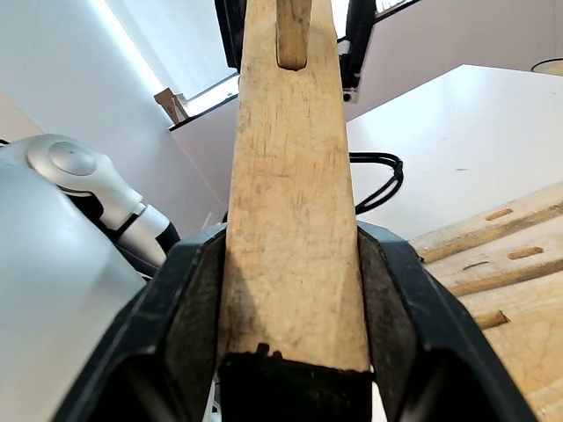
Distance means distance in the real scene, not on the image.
The distance separating the spot at 6,260 and the spot at 299,252 is roughly 22cm.
The distance between the camera and the spot at 299,252 comes out to 8cm.
The actual distance between the spot at 470,178 and the spot at 222,271 is close to 47cm.
The distance between the lens and the spot at 6,260 is 18cm.
Between the spot at 157,232 and the spot at 260,40, the distance is 29cm.
